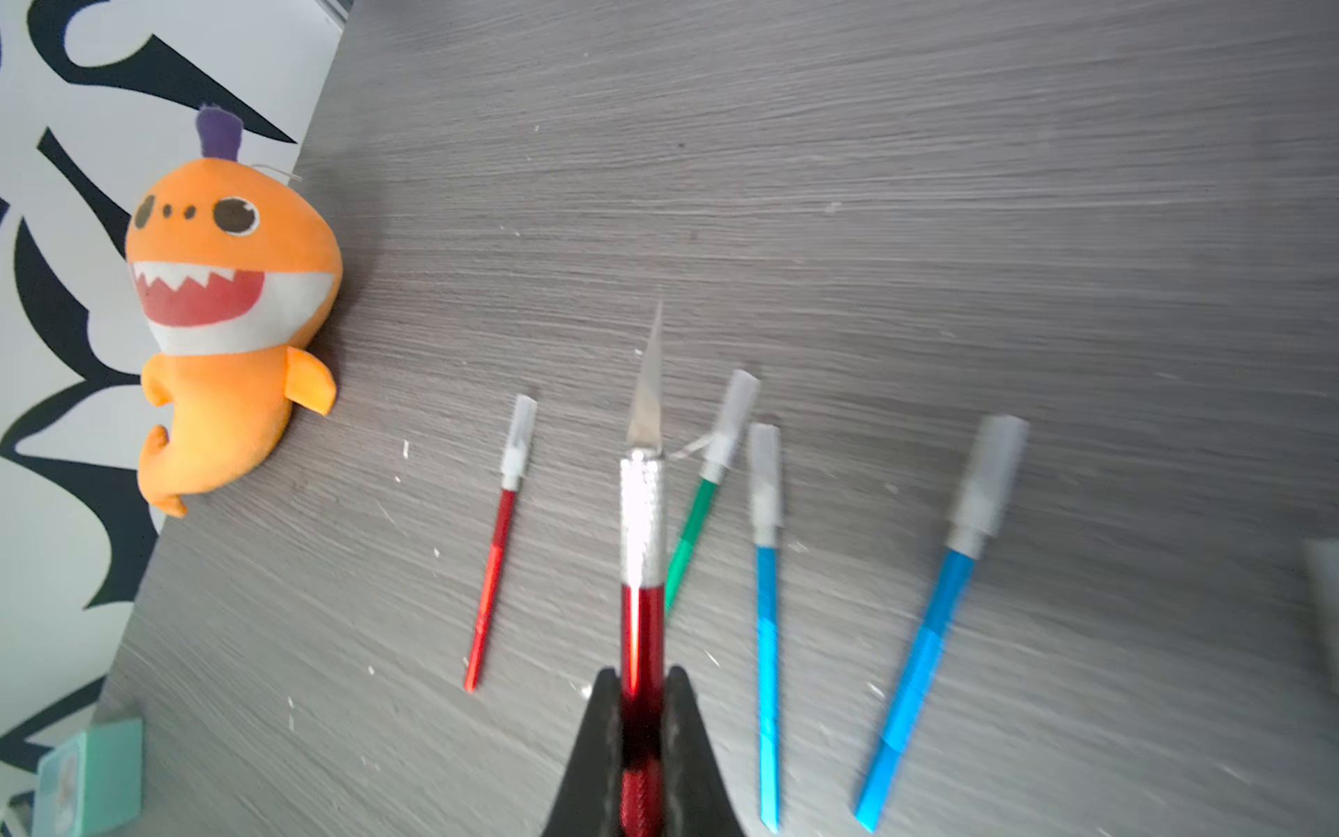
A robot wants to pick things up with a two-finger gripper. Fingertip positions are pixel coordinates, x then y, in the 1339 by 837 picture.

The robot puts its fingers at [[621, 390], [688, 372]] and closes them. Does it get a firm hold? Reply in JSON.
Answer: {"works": true}

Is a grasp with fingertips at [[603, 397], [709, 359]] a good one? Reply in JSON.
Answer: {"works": true}

